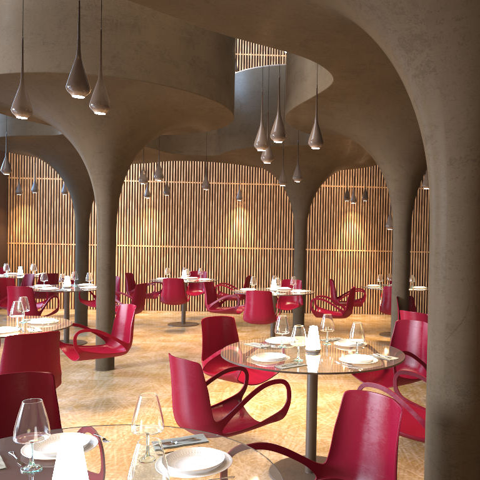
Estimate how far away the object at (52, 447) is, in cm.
260.4
